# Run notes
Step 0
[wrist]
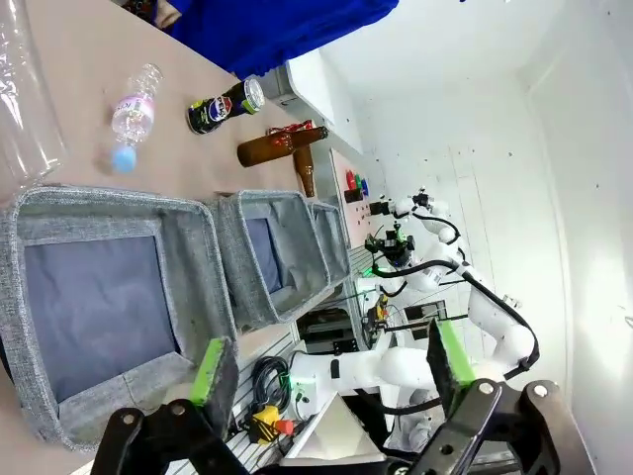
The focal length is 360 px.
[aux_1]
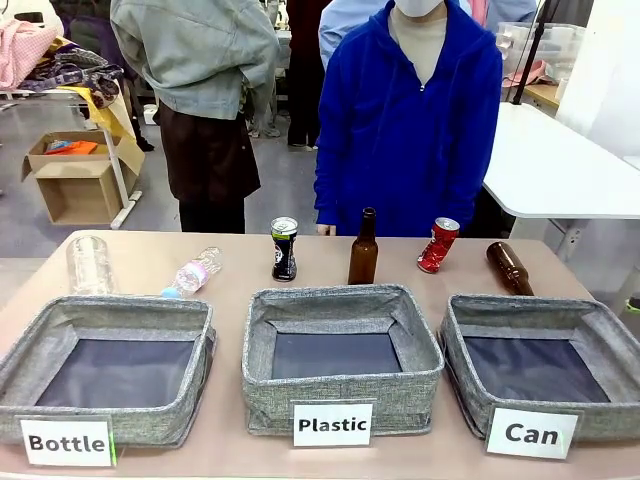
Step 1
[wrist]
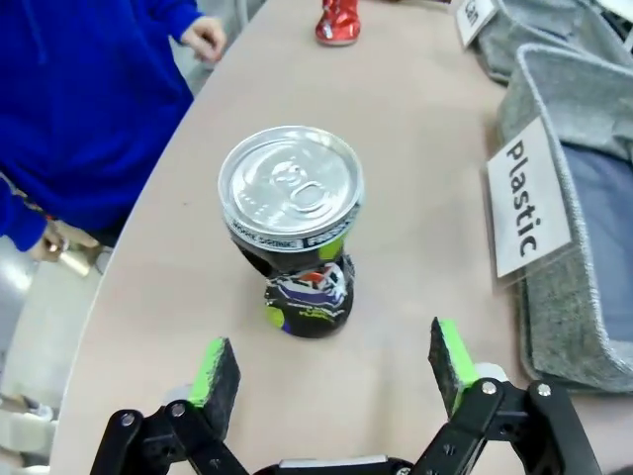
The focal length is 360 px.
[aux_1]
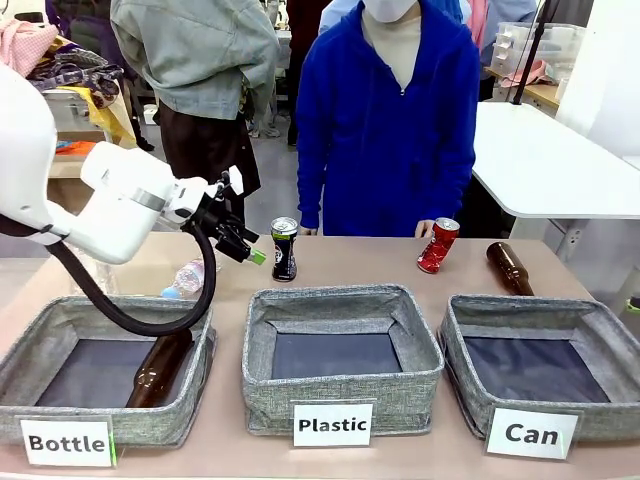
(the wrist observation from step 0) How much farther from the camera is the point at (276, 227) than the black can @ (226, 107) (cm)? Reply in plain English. 24 centimeters, approximately.
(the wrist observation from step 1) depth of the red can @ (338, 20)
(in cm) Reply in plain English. 37 centimeters or so.
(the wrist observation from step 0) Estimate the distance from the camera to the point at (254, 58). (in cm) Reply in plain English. About 84 centimeters.
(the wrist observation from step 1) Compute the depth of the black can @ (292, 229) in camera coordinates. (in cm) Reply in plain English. That's 12 centimeters.
